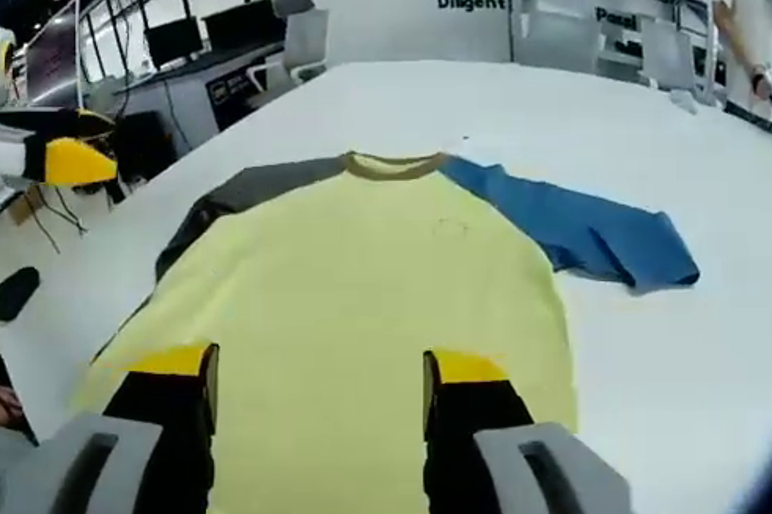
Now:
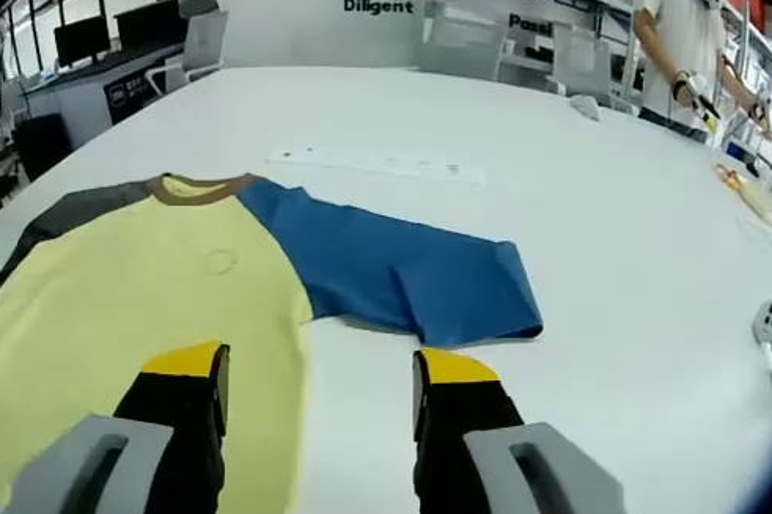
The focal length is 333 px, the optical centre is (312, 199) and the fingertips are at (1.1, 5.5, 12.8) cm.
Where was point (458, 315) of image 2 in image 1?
[647, 266]
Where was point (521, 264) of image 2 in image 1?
[674, 228]
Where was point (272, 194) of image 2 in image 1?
[474, 170]
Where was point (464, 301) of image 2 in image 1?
[647, 256]
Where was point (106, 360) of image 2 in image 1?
[335, 331]
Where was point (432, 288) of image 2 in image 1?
[626, 246]
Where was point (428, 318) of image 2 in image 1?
[632, 268]
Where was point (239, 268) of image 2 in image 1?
[472, 233]
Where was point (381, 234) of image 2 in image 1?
[576, 205]
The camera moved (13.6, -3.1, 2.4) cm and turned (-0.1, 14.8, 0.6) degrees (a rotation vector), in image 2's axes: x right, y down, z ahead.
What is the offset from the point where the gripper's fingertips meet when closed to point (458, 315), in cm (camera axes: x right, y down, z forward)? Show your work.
Match in image 1: (647, 266)
Lens distortion: too large to triangulate
Depth ≈ 22.1 cm
Right of the camera ≈ 10.9 cm
Down from the camera ≈ 8.7 cm
Offset = (right, down, depth) - fingertips = (10.9, 8.7, 22.1) - (1.1, 5.5, 12.8) = (9.8, 3.2, 9.3) cm
Between the fingers? no
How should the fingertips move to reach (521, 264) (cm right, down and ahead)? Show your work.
Match in image 1: (674, 228)
Lens distortion: significant, but it mostly cancels in the depth
Without the rotation = (674, 228) rotated by (0.1, -14.8, -0.6) degrees = (525, 219)
Shift in y = 219 - 264 = -45 px
Pixels from centre = 219 - 199 = 20 px
Depth = (focal length * move down - pixels from centre * move ahead) / shift = (333 * (-3.1) - 20 * 2.4) / (-45) = (-1032.3 - 48) / (-45) = -1080.3 / (-45) = 24.0 cm
Right of the camera ≈ 17.9 cm
Down from the camera ≈ 5.6 cm
Offset = (right, down, depth) - fingertips = (17.9, 5.6, 24.0) - (1.1, 5.5, 12.8) = (16.8, 0.1, 11.2) cm
Between the fingers? no
